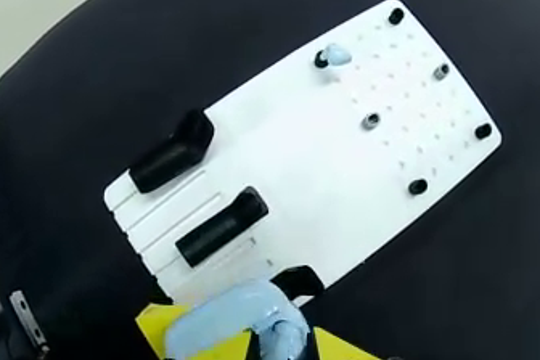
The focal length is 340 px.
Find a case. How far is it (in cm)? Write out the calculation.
Pixel: (220, 314)
Edges: (183, 313), (307, 336)
Size in pixels = sqrt((307 - 183)**2 + (336 - 313)**2) = 126 px
True size ~ 4.2 cm
Depth = focal length * true size / size in pixels = 340 * 4.2 / 126 = 11.3 cm
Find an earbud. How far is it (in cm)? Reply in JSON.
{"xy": [282, 349], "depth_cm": 10.7}
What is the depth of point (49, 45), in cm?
24.0
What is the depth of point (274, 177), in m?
0.24
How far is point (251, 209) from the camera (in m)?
0.21
